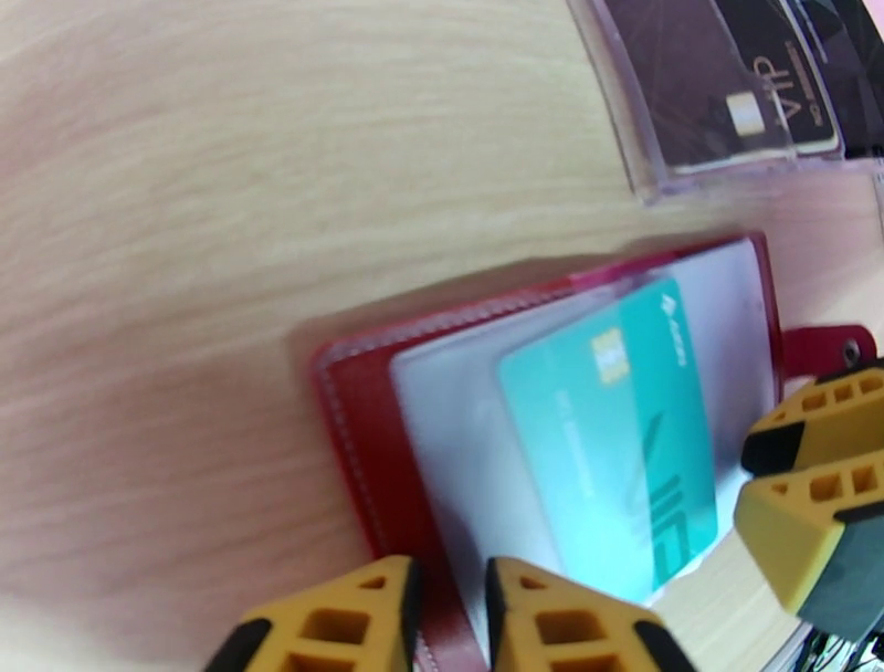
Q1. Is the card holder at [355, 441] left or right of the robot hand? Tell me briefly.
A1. Going by the photo, left.

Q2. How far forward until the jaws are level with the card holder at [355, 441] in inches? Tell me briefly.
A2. Something like 0.5 in.

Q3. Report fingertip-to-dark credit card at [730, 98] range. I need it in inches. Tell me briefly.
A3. Around 5.2 in, I'd say.

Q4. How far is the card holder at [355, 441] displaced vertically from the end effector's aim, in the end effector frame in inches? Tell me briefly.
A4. Just 1.1 in up.

